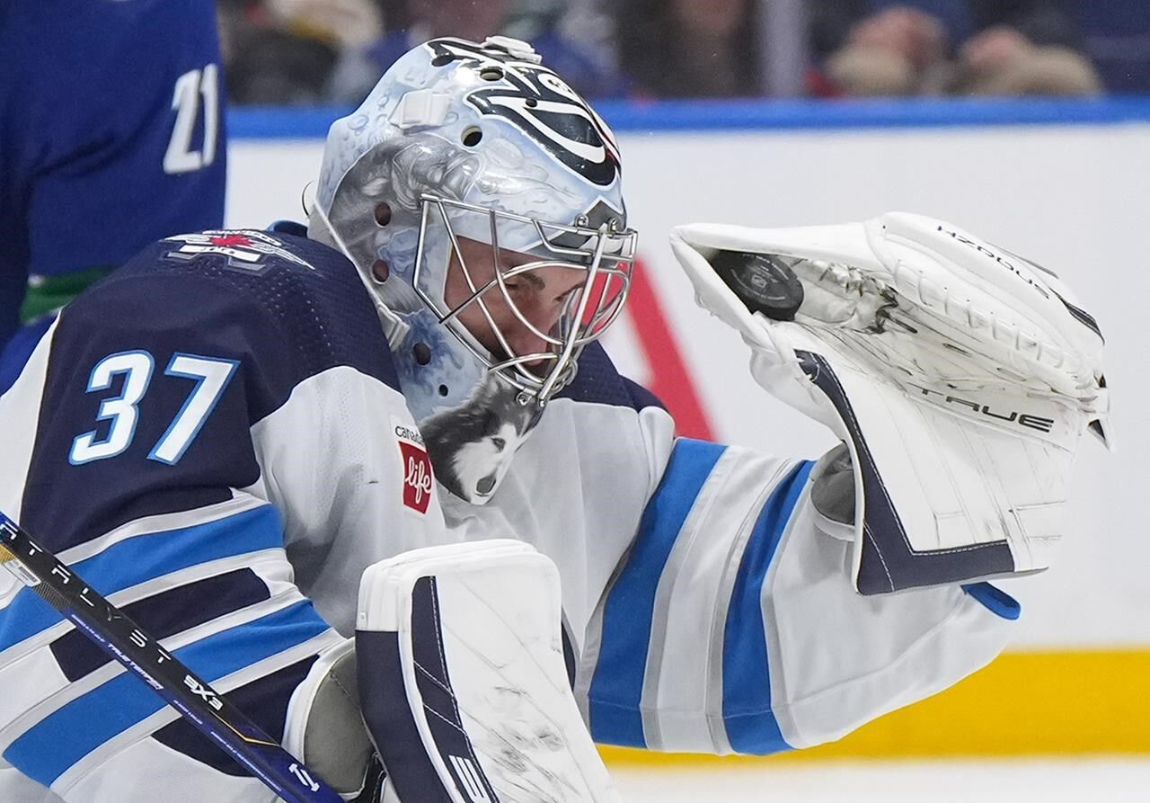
Input: Estimate the physical length of the goalie mask at column 477, row 241 from the picture. Round it. Reply in plain English.
Output: The longest visible dimension of the goalie mask at column 477, row 241 is 0.3 m.
Input: What is the real-world size of the white catching glove at column 919, row 382 at its longest? Round it. Reply in plain English.
Output: The length of the white catching glove at column 919, row 382 is about 0.4 m.
Input: Guess how far the metal face cage at column 550, row 250 is from the lens. Round it. Reply in plain English.
Output: The estimated depth of the metal face cage at column 550, row 250 from the camera is 2.0 m.
Input: Set the gripper width for the goalie mask at column 477, row 241: how wide is it? Round it. Reply in plain English.
Output: Edge to edge, the goalie mask at column 477, row 241 spans 0.2 m.
